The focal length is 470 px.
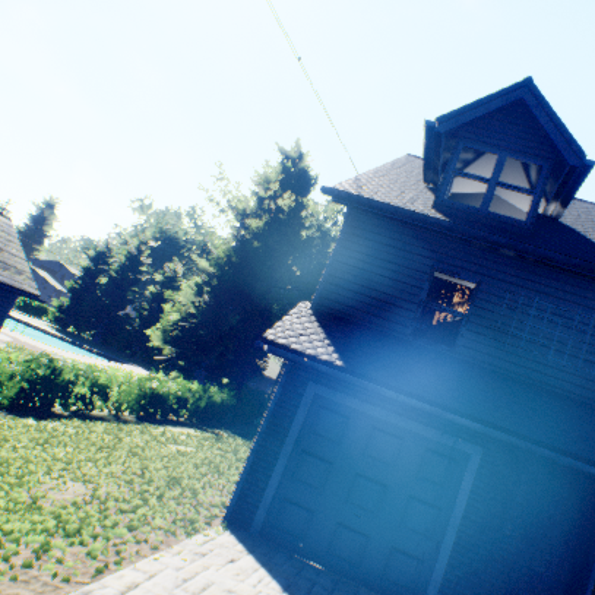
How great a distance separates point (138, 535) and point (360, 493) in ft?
12.3

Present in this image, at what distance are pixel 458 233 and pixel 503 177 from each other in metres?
4.32

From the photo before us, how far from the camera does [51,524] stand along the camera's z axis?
6.73 metres

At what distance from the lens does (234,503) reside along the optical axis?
8.88 metres

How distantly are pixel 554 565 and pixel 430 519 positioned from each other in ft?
7.09

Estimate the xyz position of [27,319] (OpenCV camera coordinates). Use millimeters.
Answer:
(-27762, 2437, 52790)

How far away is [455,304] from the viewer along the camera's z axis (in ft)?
45.6

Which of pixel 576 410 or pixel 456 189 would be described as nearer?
pixel 576 410

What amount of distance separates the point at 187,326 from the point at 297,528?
112ft

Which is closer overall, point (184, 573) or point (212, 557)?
point (184, 573)

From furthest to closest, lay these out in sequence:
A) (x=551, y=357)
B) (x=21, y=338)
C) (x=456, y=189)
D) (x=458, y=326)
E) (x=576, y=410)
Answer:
(x=21, y=338) > (x=456, y=189) > (x=458, y=326) > (x=551, y=357) > (x=576, y=410)

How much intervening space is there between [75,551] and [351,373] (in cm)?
449

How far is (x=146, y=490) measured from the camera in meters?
8.97

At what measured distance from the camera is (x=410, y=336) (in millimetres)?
8968

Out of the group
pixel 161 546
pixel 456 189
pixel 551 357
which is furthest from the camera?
pixel 456 189

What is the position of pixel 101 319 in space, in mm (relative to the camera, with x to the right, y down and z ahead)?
(-21636, 2613, 55978)

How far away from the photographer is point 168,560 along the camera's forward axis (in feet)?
21.6

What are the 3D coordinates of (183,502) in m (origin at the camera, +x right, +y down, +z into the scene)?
(-2.07, 3.85, 8.97)

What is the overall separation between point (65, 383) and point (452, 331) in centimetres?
1271

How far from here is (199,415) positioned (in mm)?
26370

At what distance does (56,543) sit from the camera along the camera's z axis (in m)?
5.81

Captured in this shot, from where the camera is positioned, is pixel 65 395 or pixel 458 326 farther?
pixel 65 395

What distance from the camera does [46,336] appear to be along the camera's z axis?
4855cm
